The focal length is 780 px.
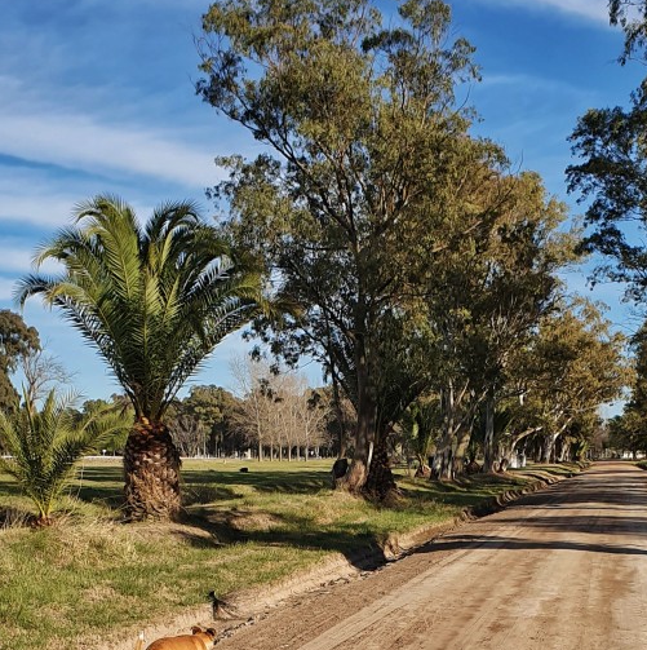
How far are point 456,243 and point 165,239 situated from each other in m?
13.0

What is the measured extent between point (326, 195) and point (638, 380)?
53.6 m

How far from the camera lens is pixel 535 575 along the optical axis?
12.3 metres

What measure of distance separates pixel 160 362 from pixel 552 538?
961cm

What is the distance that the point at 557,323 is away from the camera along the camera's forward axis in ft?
150

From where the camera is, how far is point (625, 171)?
1103 inches

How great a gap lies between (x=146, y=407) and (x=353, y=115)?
12342mm

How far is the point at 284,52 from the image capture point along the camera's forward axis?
955 inches

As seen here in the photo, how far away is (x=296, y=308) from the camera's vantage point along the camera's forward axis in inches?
872

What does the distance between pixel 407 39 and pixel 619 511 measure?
16.5m

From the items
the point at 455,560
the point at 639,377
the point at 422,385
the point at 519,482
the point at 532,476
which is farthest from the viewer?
the point at 639,377

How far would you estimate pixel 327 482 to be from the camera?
115 feet

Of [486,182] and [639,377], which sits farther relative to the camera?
[639,377]

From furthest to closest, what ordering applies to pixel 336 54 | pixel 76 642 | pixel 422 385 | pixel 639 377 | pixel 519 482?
1. pixel 639 377
2. pixel 519 482
3. pixel 422 385
4. pixel 336 54
5. pixel 76 642

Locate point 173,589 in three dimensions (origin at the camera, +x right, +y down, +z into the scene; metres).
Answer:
(-2.12, 3.73, 10.69)

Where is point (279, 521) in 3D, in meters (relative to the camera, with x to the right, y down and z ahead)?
(-1.05, 4.71, 18.39)

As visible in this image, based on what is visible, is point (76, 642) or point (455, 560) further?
point (455, 560)

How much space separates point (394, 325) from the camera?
2444 centimetres

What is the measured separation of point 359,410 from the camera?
25.7 metres

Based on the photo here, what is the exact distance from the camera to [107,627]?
8.65m

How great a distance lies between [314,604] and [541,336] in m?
35.4

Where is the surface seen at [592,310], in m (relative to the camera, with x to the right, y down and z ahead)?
(17.74, -0.84, 52.32)

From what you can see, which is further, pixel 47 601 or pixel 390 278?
pixel 390 278
